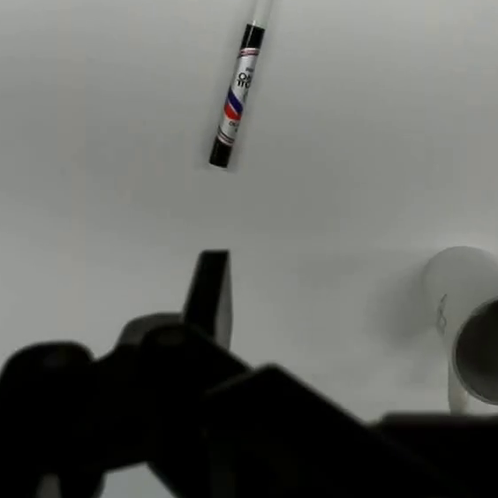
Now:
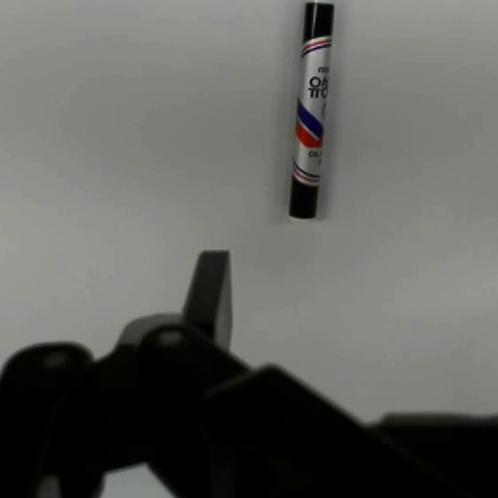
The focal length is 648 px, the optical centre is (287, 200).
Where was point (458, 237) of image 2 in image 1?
[321, 203]
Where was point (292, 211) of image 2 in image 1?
[211, 160]
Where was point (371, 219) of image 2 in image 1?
[264, 178]
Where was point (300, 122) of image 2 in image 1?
[228, 101]
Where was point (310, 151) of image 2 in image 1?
[231, 121]
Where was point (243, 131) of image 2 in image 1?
[189, 98]
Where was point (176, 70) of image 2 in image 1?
[152, 48]
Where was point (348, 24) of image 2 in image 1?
[272, 44]
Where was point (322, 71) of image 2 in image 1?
[249, 71]
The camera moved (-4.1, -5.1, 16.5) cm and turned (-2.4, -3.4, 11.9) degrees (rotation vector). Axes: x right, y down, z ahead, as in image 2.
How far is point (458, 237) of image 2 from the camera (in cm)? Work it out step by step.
Match in image 1: (321, 203)
Lens distortion: small
Corrected for the turn = (321, 203) rotated by (2.4, 3.4, -11.9) degrees = (357, 165)
Parallax in x = 357 − 458 = -101 px
Pixels from centre = 357 − 287 = 70 px
Depth = (focal length × move right − pixels from centre × move ahead) / parallax = (648 × (-4.1) − 70 × 16.5) / (-101) = (-2656.8 − 1155) / (-101) = -3811.8 / (-101) = 37.7 cm
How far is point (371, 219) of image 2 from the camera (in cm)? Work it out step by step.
Match in image 1: (264, 178)
Lens distortion: small
Corrected for the turn = (264, 178) rotated by (2.4, 3.4, -11.9) degrees = (295, 152)
Parallax in x = 295 − 371 = -76 px
Pixels from centre = 295 − 287 = 8 px
Depth = (focal length × move right − pixels from centre × move ahead) / parallax = (648 × (-4.1) − 8 × 16.5) / (-76) = (-2656.8 − 132) / (-76) = -2788.8 / (-76) = 36.7 cm
